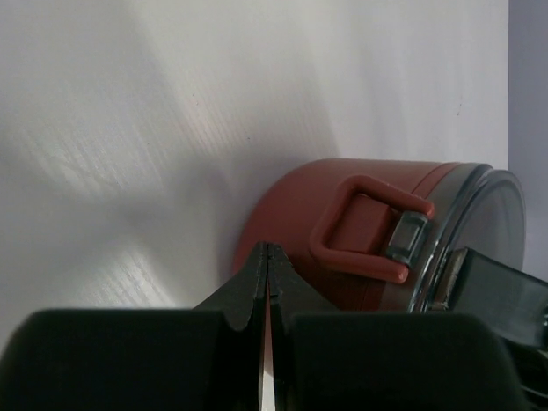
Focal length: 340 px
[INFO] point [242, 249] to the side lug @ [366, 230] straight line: 3.2 inches.
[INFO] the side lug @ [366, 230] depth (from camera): 4.9 inches.
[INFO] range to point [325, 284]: 5.1 inches.
